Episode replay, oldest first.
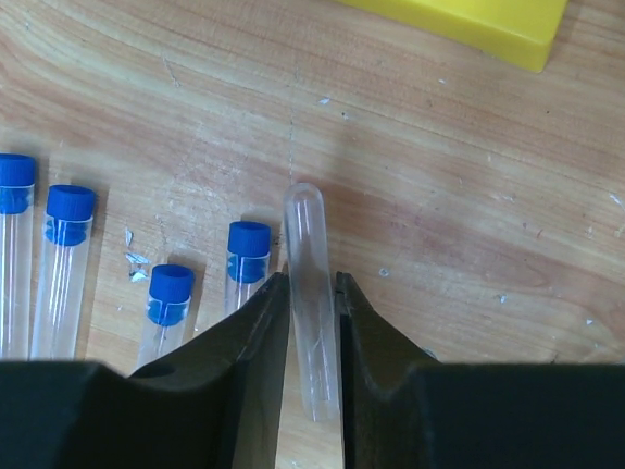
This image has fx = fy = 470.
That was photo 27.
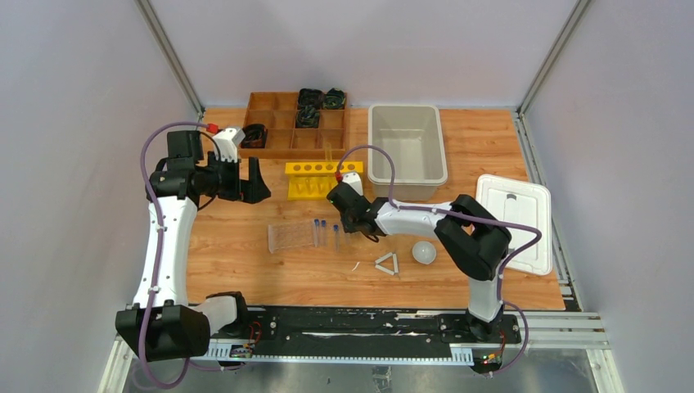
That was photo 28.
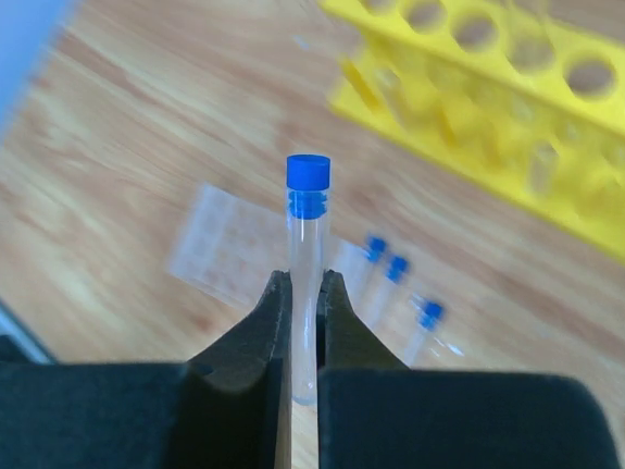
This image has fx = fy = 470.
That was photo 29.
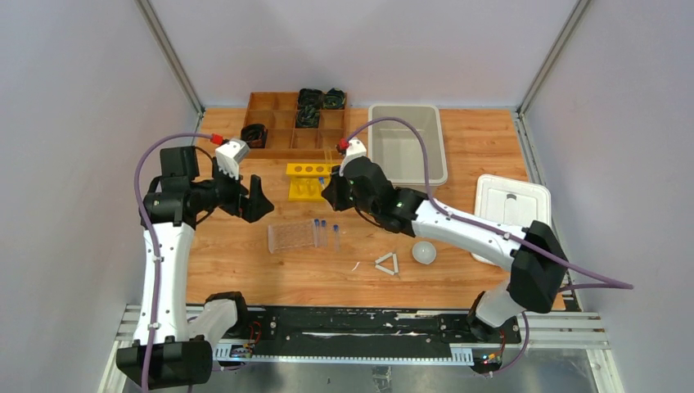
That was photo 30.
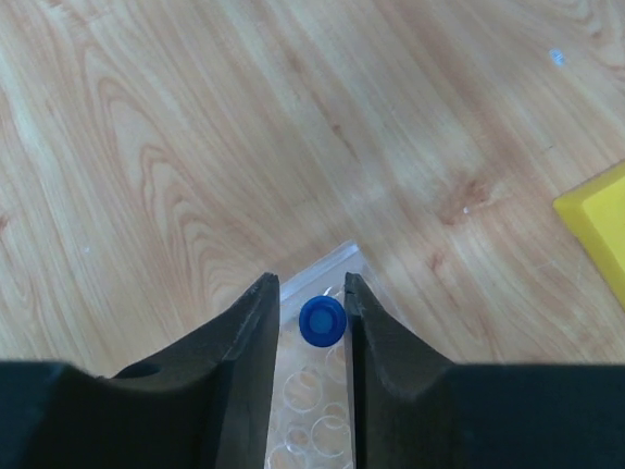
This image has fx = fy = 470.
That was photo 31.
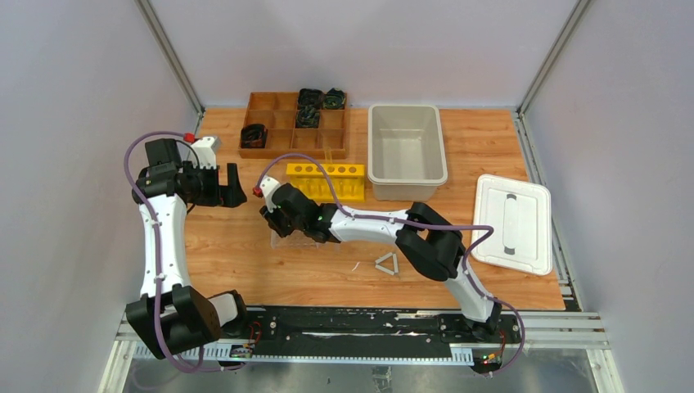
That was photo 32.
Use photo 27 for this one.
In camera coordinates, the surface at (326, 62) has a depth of 137 millimeters.
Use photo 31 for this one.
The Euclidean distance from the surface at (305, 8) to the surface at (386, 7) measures 39 millimeters.
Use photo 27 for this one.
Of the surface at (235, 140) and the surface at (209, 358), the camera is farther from the surface at (235, 140).
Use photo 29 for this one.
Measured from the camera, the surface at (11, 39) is 526 millimeters away.
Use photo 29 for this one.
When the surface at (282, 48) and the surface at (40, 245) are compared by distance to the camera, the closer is the surface at (282, 48).
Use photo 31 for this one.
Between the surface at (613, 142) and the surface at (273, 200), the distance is 156 millimeters.
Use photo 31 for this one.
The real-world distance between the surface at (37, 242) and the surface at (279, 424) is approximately 143 millimeters.
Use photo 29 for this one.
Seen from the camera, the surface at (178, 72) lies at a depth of 440 millimeters.
